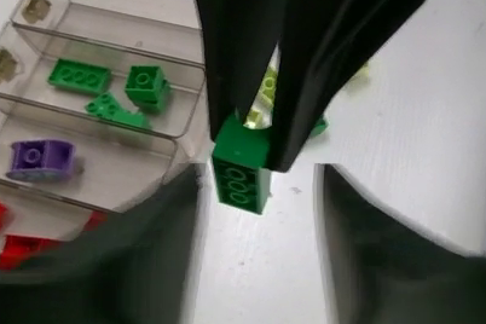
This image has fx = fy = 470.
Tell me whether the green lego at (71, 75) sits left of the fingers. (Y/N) Y.
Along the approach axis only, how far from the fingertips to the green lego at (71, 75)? Around 0.288 m to go.
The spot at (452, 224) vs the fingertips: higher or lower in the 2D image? The spot at (452, 224) is lower in the 2D image.
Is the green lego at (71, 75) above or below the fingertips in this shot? The green lego at (71, 75) appears above the fingertips in the shot.
